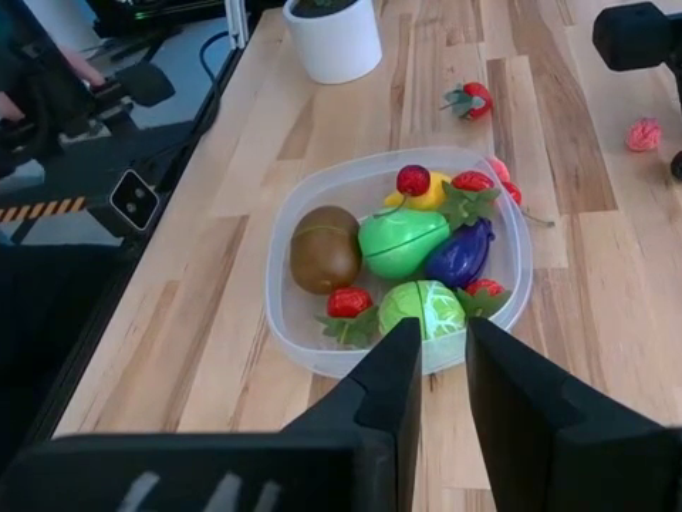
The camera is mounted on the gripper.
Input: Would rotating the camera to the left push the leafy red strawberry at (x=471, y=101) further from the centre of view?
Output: Yes
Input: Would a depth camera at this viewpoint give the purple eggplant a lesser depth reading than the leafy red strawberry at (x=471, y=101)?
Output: Yes
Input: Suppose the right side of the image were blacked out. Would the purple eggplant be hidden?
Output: Yes
